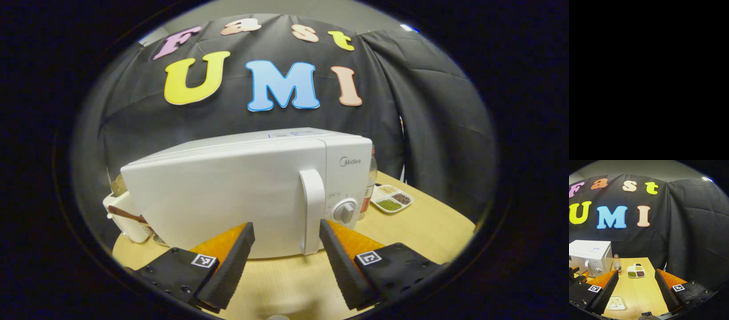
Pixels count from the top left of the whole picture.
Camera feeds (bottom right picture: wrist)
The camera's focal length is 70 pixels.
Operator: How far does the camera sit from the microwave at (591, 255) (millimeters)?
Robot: 334 mm.
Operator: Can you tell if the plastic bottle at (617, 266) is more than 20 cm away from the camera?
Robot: Yes.
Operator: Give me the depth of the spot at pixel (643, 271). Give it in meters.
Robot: 0.593 m.
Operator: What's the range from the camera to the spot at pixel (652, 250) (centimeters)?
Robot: 101.7 cm.
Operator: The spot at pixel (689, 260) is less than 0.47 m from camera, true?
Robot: No.
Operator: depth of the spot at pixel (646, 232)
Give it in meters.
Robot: 0.912 m.
